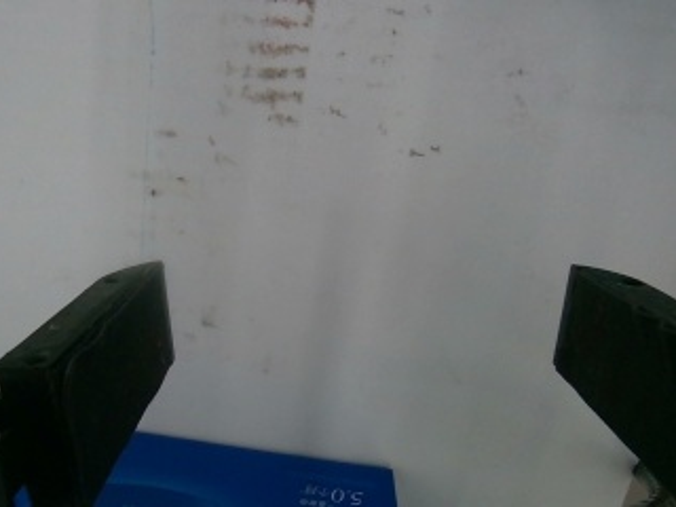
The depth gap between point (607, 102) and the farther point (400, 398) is 3.6 centimeters.
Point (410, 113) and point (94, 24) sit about 16.2 centimeters from each other.
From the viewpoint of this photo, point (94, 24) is 21.9 centimeters away.
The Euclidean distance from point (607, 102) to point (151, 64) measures 22.4 centimeters.
